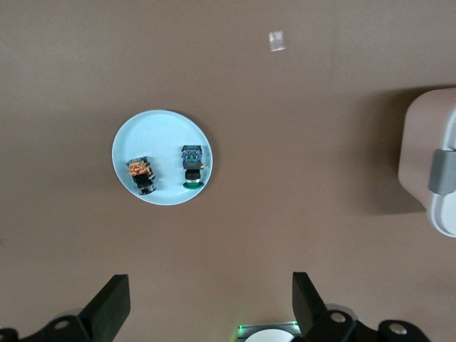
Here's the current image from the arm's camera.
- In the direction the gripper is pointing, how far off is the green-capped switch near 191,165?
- Roughly 0.344 m
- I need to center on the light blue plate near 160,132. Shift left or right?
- Left
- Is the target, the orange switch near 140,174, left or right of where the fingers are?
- Left
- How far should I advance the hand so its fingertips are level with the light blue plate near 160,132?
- Roughly 0.357 m
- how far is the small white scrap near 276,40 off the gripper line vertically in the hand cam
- Up by 0.258 m
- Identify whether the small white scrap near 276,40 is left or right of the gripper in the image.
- Right
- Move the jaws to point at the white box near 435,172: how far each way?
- Right by 0.298 m, up by 0.045 m
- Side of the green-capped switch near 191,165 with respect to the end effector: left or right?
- Left
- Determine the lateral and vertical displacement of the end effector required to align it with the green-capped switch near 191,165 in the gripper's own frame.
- Left by 0.061 m, up by 0.047 m
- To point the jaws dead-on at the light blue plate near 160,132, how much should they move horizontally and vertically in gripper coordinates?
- Left by 0.119 m, up by 0.109 m
